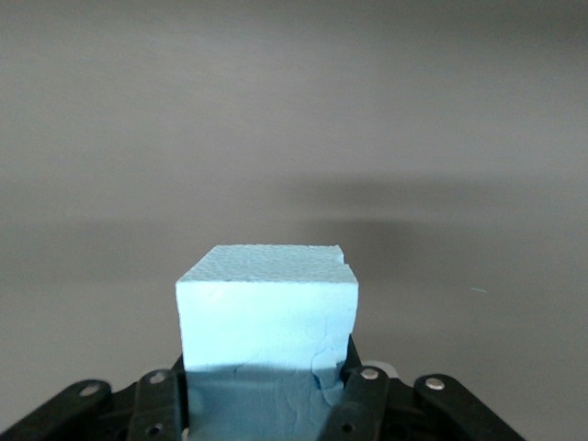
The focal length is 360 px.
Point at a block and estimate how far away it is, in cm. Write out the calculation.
Pixel: (266, 311)
Opposite edges: (182, 343), (346, 343)
Apparent size = 346 − 182 = 164 px
Real size ≈ 5.4 cm
Depth = focal length × real size ÷ apparent size = 360 × 5.4 ÷ 164 = 11.9 cm
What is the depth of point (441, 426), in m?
0.10
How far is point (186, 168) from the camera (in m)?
0.38
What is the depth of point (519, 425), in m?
0.46
